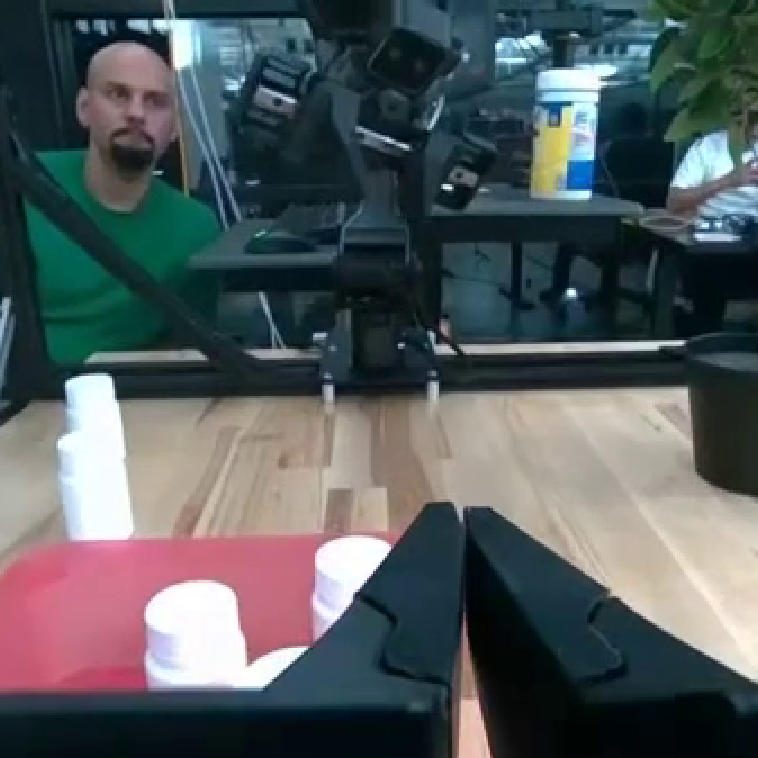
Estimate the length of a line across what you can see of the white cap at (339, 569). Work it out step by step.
True size ≈ 3.6 cm
Endpoints: (317, 598), (365, 536)
Apparent size = √((365 − 317)² + (598 − 536)²) = 78 px
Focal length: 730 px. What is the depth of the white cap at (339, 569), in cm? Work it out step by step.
Depth = focal length × true size / apparent size = 730 × 3.6 / 78 = 33.7 cm
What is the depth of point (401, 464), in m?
0.609
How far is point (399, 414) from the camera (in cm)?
72.4
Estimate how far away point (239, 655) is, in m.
0.295
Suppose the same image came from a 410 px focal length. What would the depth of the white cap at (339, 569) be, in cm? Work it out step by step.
Depth = focal length × true size / apparent size = 410 × 3.6 / 78 = 18.9 cm
